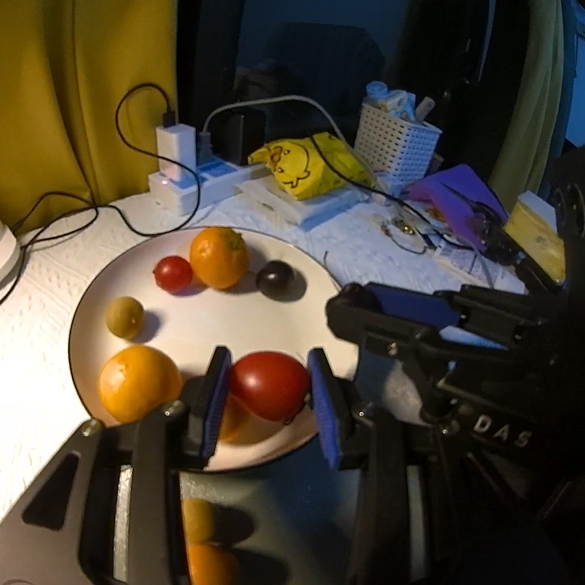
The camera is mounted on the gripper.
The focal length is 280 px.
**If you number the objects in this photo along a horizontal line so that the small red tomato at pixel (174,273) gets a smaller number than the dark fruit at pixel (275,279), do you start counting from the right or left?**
left

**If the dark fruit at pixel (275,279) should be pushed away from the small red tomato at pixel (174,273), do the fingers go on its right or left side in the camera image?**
left

